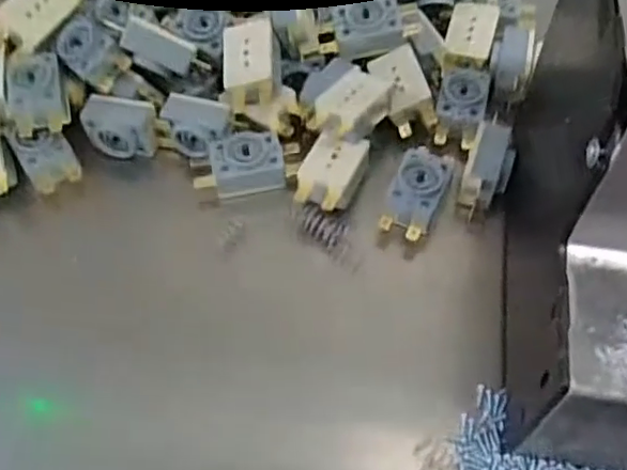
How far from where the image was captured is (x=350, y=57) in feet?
1.160

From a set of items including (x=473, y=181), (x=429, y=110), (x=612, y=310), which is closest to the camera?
(x=612, y=310)

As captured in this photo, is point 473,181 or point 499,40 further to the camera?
point 499,40

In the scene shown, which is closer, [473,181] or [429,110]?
[473,181]

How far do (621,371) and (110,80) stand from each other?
278 mm

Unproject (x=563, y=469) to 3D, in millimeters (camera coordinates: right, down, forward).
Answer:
(100, 94, 251)

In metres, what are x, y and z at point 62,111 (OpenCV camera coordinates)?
(-0.133, -0.066, 0.335)

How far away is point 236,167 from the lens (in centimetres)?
32.5

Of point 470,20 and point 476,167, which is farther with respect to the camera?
point 470,20

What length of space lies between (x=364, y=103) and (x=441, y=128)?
0.051 metres

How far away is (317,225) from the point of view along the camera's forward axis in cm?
31.5

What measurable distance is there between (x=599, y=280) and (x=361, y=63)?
194 millimetres

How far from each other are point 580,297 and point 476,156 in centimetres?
12.4

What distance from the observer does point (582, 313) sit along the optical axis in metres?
0.206

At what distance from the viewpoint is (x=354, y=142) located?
0.325 m

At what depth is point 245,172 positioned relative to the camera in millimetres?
324

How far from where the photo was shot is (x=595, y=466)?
0.821ft

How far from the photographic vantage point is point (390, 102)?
1.125ft

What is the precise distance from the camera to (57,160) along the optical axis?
338 millimetres

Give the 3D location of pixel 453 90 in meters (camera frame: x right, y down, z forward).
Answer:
(0.078, -0.081, 0.350)

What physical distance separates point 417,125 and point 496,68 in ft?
0.183

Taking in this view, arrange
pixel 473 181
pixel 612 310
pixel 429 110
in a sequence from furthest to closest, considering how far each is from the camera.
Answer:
1. pixel 429 110
2. pixel 473 181
3. pixel 612 310

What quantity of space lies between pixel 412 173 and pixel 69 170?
185mm
